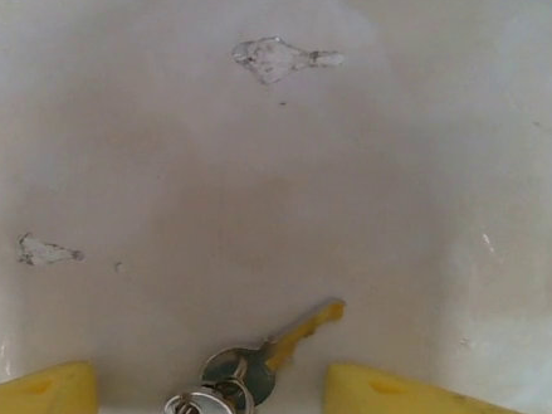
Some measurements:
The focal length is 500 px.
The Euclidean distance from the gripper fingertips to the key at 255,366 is 1.0 centimetres.
